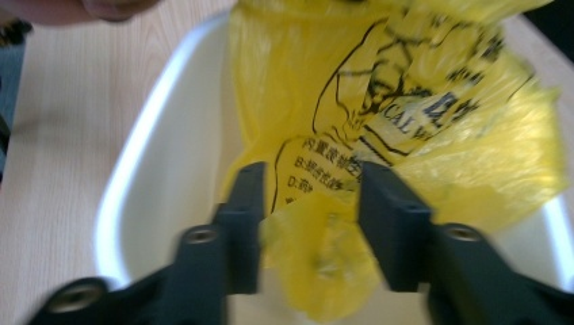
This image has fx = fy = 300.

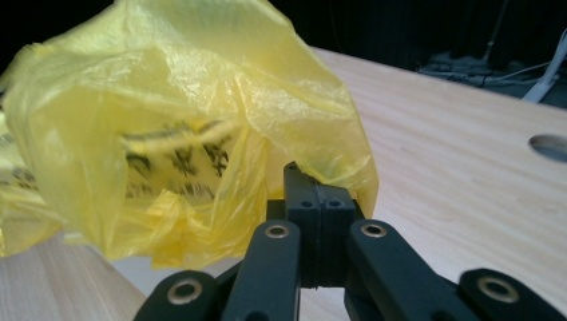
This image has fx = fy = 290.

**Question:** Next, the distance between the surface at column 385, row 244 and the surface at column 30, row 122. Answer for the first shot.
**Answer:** approx. 0.331 m

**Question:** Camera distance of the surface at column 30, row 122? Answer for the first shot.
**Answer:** approx. 0.270 m

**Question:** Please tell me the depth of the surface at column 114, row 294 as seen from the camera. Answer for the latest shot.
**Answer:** approx. 0.229 m

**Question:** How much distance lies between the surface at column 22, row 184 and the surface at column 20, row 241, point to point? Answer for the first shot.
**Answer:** approx. 0.050 m

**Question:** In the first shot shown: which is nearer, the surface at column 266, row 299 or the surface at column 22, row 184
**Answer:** the surface at column 266, row 299

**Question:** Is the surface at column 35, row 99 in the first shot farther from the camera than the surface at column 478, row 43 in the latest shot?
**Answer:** no

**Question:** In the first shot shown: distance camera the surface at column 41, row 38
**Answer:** approx. 0.321 m

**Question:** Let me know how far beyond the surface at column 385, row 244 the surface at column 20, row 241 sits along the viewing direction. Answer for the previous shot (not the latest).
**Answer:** approx. 0.143 m

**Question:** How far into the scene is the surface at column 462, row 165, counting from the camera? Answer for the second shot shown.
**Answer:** approx. 0.300 m

